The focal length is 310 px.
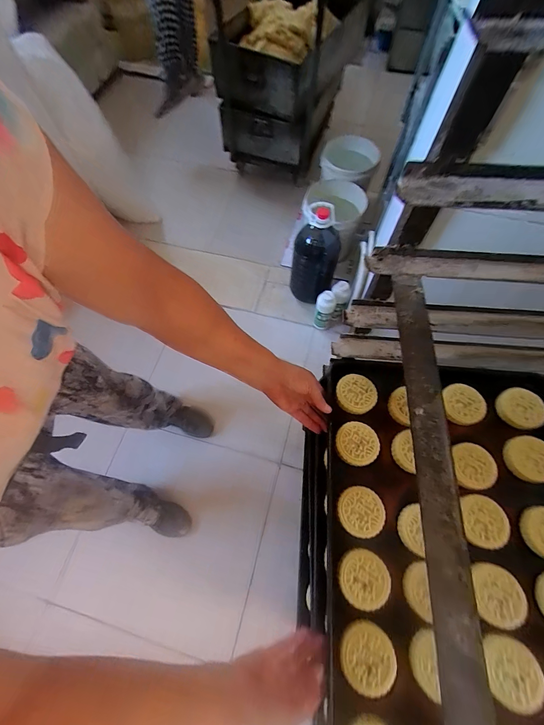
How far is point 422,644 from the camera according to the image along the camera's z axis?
42.5 cm

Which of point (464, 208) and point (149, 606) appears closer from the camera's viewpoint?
point (464, 208)

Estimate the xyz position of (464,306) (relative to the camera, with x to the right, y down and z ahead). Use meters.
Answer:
(0.261, -0.075, 0.432)

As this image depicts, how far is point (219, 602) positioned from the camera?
0.911m

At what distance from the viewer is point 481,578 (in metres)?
0.449

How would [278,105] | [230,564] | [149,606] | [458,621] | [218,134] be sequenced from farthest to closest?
1. [218,134]
2. [278,105]
3. [230,564]
4. [149,606]
5. [458,621]

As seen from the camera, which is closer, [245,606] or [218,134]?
[245,606]

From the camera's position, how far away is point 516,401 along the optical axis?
561 mm

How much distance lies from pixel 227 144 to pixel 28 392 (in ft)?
5.651

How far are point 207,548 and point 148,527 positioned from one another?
0.209m

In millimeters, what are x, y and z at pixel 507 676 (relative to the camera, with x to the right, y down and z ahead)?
(299, 401, 404)

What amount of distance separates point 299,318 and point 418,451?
3.811 feet

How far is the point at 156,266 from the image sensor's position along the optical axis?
0.323 metres

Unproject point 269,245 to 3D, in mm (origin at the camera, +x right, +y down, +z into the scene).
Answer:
(-15, -638, 1716)

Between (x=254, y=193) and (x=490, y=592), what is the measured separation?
1819 mm

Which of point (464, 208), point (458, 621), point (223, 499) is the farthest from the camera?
point (223, 499)

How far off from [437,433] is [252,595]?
0.935 meters

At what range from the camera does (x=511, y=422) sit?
1.827 feet

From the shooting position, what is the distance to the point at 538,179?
0.268m

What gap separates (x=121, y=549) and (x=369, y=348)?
97.7 centimetres

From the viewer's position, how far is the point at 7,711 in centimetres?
21.8

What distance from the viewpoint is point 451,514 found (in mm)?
243

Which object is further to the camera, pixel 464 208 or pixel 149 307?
pixel 149 307
